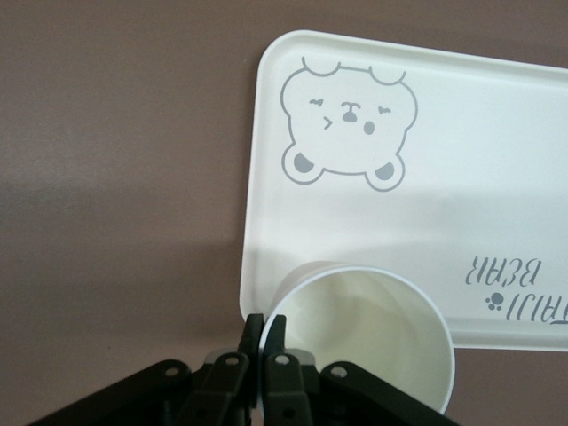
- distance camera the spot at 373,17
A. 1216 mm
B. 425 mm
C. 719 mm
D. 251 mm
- D
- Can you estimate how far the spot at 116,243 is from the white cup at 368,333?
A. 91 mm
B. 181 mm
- B
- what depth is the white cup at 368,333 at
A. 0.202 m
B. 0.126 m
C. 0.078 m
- A
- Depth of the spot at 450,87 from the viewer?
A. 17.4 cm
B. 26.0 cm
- B
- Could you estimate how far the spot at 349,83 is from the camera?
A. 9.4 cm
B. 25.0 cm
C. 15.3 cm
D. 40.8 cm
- B
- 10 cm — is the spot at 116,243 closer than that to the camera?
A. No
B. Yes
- A
